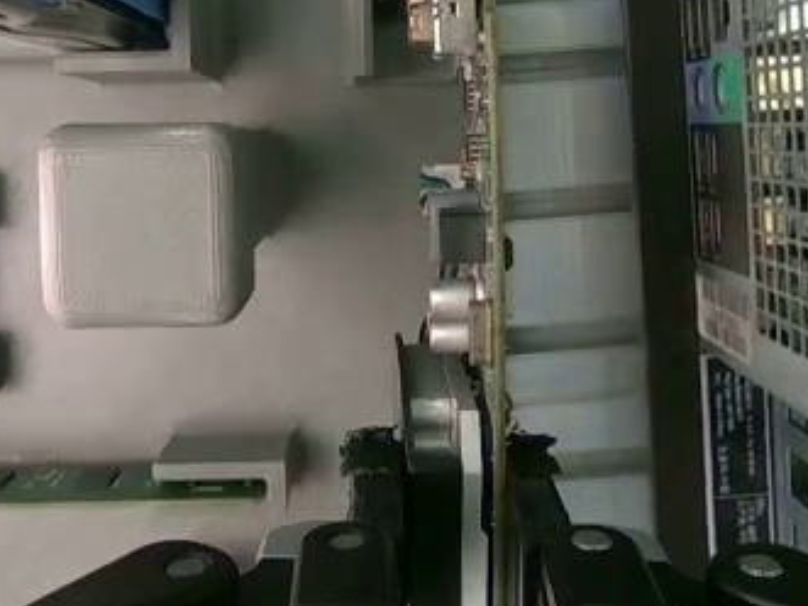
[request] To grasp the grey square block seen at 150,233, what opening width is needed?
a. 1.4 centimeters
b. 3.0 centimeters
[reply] b
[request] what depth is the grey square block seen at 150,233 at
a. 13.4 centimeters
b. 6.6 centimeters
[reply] a
